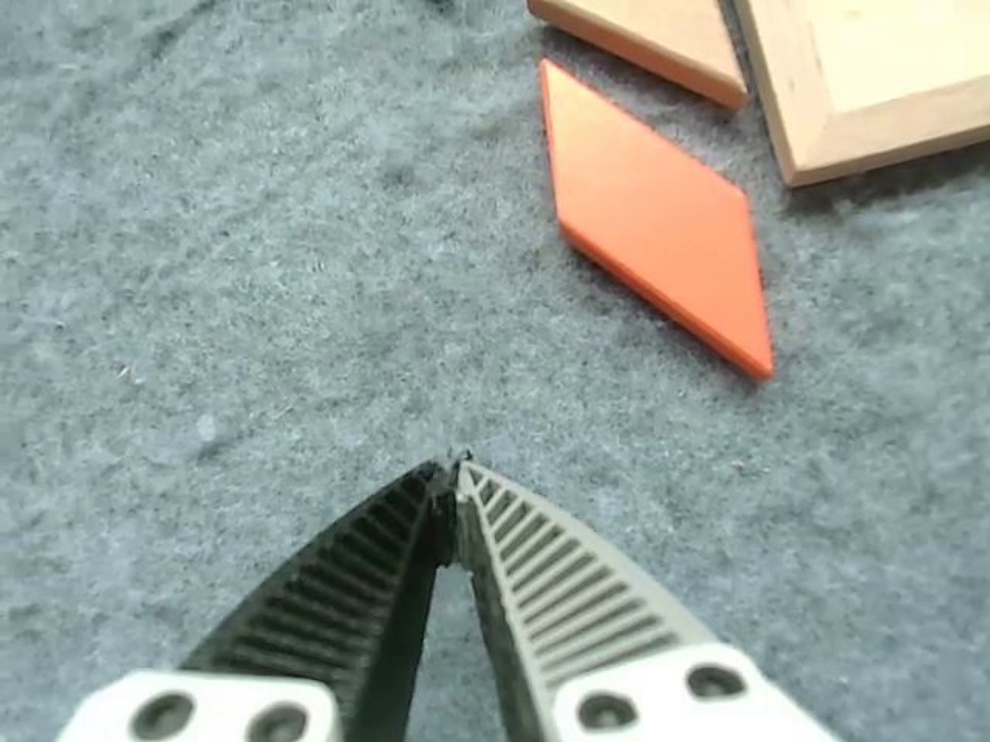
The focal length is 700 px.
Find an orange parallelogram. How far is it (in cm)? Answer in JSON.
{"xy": [658, 215], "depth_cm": 13.0}
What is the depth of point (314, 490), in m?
0.146
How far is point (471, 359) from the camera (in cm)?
14.3
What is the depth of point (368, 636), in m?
0.089
